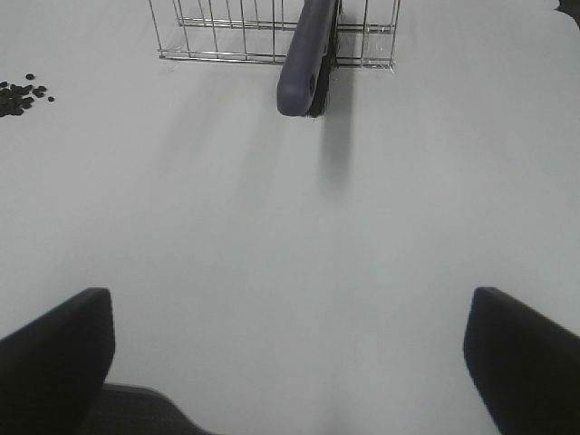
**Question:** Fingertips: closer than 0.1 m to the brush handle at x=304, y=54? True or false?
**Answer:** False.

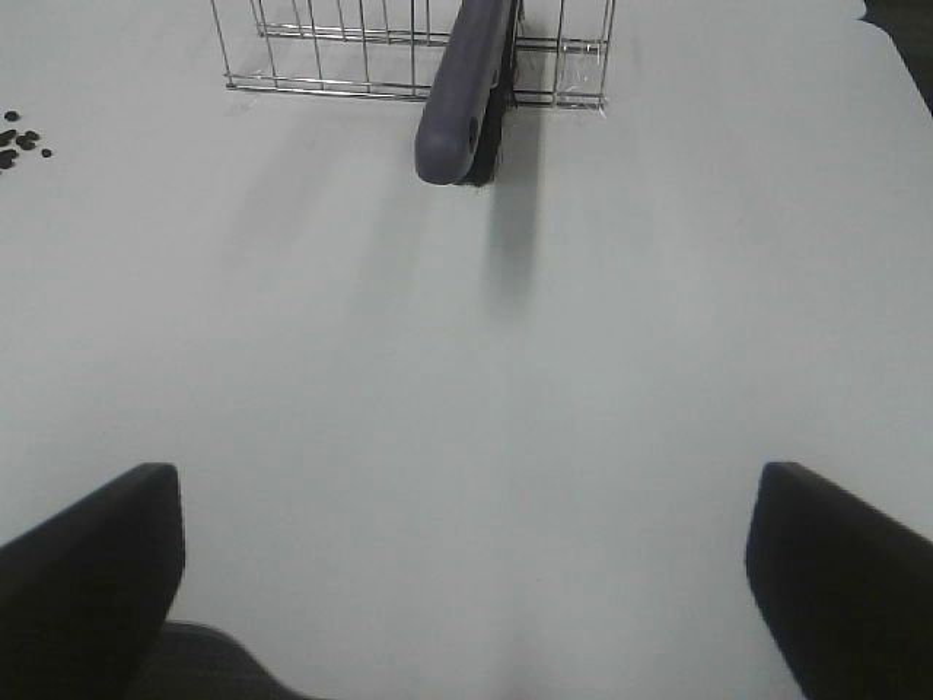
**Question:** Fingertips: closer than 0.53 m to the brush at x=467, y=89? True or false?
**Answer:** True.

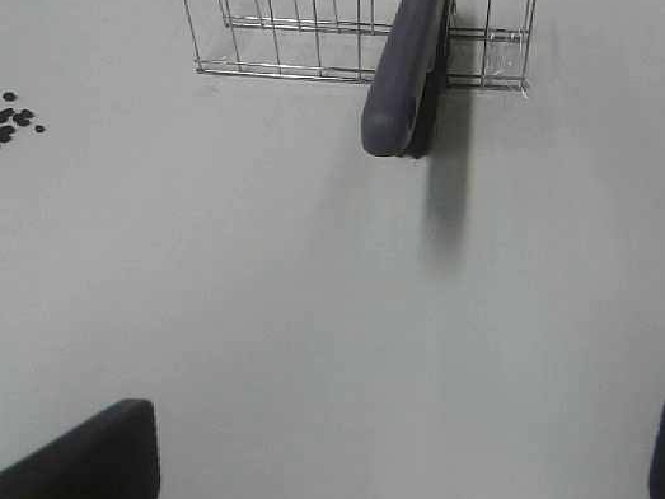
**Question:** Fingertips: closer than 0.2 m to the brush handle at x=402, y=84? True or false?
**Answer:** False.

